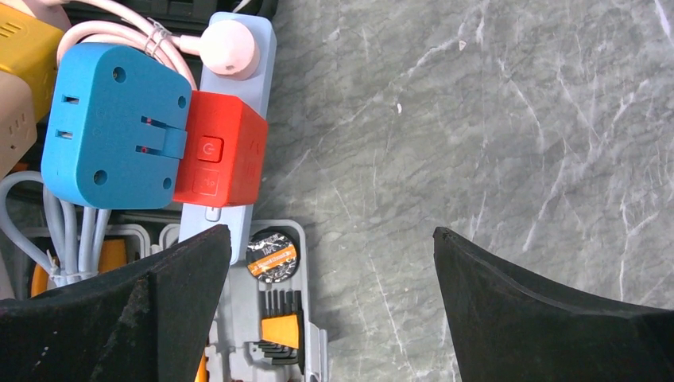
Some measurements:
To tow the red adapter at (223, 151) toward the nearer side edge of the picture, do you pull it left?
yes
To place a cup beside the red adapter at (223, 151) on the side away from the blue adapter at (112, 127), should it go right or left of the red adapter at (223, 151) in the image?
right
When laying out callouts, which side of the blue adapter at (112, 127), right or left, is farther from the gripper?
left
